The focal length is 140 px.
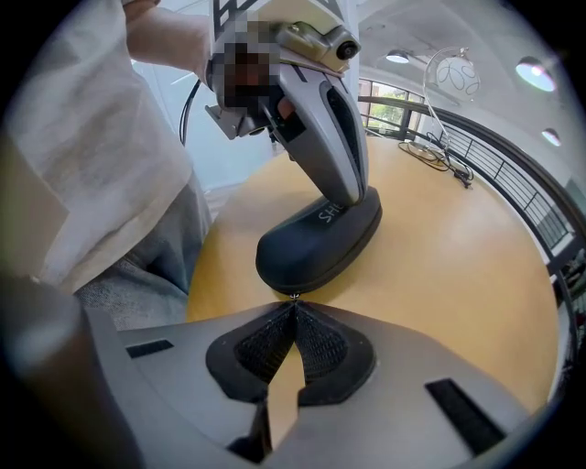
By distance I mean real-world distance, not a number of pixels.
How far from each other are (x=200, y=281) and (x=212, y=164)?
71.95 inches

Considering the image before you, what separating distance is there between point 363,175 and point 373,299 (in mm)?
115

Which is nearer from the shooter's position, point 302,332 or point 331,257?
point 302,332

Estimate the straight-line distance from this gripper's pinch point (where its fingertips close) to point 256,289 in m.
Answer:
0.048

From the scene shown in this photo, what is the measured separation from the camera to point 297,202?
22.5cm

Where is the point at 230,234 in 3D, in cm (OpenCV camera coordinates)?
(-9.6, 0.2, 19.8)

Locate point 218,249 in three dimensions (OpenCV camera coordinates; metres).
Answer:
(-0.108, 0.023, 0.183)

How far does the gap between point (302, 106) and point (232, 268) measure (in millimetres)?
173

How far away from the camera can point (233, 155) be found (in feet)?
4.689

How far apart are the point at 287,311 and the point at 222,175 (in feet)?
6.213

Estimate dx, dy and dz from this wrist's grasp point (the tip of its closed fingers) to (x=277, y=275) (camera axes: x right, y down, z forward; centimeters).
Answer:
(-0.6, -1.9, 0.4)

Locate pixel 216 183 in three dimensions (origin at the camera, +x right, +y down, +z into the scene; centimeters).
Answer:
(-101.3, -65.8, 162.1)

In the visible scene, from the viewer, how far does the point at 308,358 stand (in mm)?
76

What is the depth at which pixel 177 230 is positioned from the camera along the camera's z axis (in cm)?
18.9

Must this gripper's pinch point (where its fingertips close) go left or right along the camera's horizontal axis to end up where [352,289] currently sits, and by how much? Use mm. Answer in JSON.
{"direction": "right", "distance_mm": 66}

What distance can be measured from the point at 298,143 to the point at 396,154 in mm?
456

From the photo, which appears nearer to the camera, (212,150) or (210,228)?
(210,228)

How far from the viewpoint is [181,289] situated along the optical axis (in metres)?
0.226

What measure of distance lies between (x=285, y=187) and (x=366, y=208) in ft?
0.554

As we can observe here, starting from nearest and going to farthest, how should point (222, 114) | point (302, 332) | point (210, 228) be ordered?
1. point (302, 332)
2. point (222, 114)
3. point (210, 228)

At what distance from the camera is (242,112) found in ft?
0.318

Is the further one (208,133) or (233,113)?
(208,133)

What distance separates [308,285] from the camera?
11.3 cm

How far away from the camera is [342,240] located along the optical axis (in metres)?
0.120

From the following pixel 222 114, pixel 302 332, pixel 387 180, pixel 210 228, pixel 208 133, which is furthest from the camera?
pixel 208 133

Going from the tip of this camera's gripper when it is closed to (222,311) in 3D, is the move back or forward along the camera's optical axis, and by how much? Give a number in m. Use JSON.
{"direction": "forward", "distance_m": 0.021}

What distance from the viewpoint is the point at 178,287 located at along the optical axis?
0.218 metres
